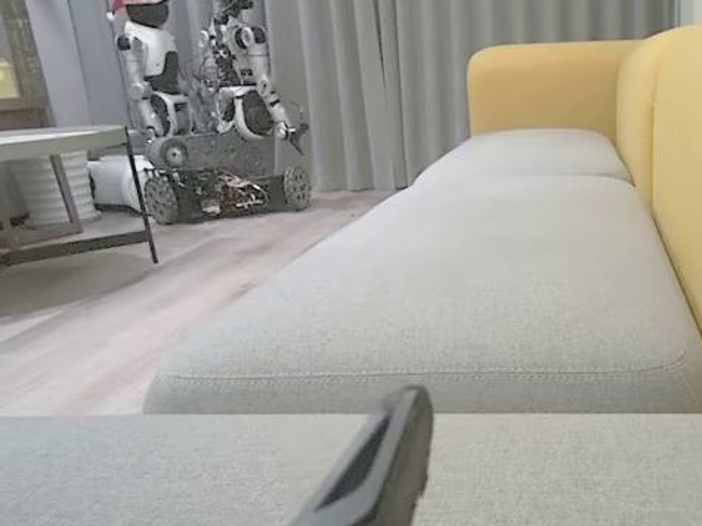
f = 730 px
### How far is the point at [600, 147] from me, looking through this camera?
2.25 meters

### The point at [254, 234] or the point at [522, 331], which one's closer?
the point at [522, 331]

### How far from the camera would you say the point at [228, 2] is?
3.69 meters

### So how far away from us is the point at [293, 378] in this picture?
0.71 meters

